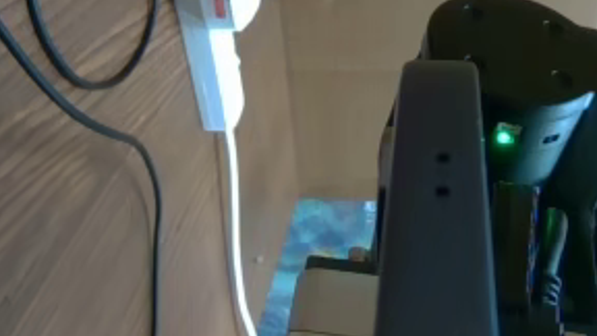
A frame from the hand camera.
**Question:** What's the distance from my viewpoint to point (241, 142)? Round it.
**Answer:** 0.73 m.

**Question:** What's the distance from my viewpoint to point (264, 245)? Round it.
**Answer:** 0.83 m.

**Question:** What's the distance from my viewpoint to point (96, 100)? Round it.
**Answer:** 0.42 m.

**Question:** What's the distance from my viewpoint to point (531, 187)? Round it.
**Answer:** 0.21 m.

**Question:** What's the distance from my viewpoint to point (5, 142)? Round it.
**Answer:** 0.34 m.

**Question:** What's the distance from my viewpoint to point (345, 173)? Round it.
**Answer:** 1.03 m.

